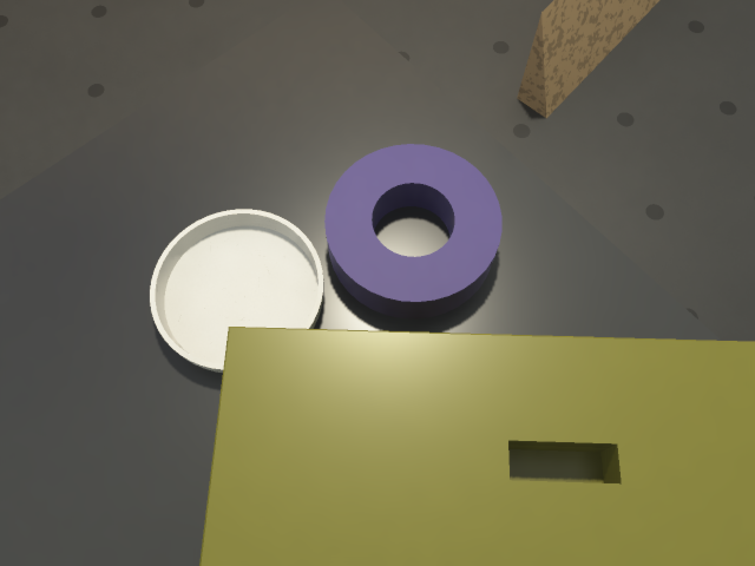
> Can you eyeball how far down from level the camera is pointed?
~68 deg
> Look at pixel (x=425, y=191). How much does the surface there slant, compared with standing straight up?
~1 deg
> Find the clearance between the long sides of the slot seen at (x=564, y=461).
~0.01 m
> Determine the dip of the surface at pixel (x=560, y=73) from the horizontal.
~72 deg
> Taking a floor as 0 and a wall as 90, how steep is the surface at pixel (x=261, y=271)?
~0 deg
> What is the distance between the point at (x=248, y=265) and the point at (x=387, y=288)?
~0.06 m
